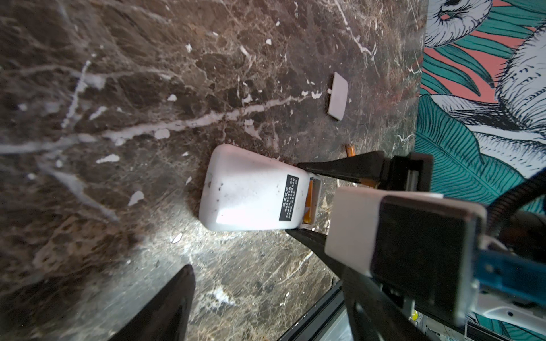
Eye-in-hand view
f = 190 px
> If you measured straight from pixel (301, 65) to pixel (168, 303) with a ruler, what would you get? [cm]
19.8
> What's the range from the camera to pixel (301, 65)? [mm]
191
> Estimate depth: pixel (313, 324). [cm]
25.2
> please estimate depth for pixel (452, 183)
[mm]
580
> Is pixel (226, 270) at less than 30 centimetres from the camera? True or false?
True.
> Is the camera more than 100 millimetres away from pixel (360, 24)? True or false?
True.
